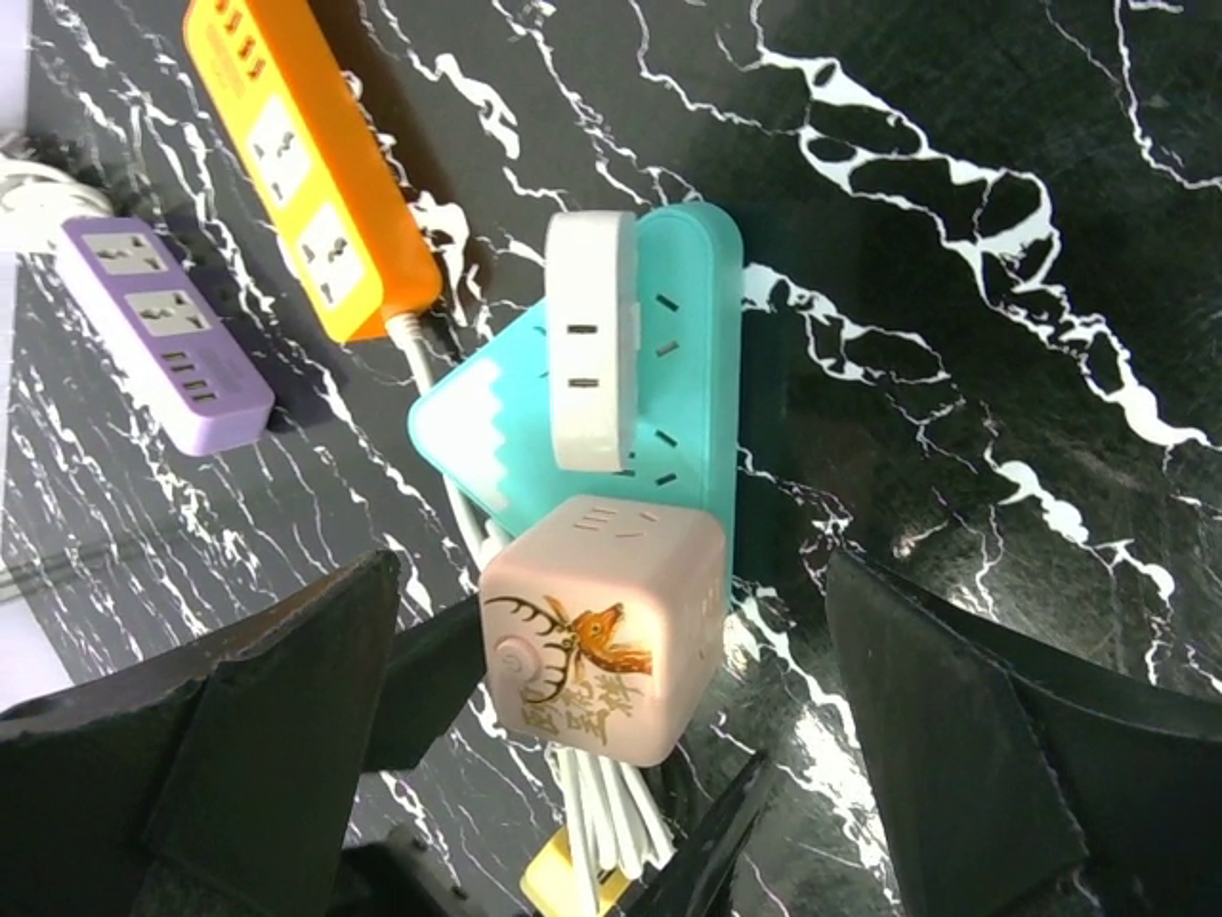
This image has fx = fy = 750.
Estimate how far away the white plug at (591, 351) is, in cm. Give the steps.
Real size ≈ 6.3 cm
Opposite edges: (591, 211), (591, 470)
Size in the image = 470 - 211 = 259 px
Distance from the camera = focal length · real size / size in the image = 750 · 6.3 / 259 = 18.2 cm
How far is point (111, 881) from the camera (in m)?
0.07
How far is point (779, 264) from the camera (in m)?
0.23
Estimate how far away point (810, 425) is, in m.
0.24
